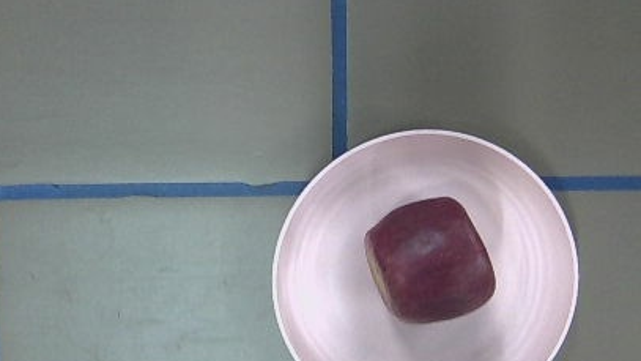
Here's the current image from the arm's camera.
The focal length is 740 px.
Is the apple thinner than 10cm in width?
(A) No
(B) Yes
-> B
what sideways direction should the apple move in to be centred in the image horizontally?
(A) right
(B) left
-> B
